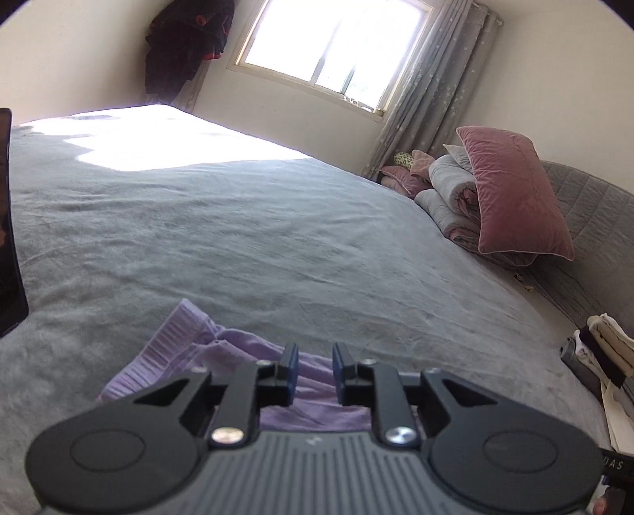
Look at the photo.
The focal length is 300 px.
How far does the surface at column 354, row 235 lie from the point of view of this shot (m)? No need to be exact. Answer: 0.59 metres
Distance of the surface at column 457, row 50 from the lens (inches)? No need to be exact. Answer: 72 inches
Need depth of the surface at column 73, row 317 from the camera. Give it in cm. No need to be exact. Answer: 17 centimetres
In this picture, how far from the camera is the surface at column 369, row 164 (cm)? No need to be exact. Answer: 230 centimetres
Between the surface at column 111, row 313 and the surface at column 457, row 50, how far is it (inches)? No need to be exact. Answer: 118 inches
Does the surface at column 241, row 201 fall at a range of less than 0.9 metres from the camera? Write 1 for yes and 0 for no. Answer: 1
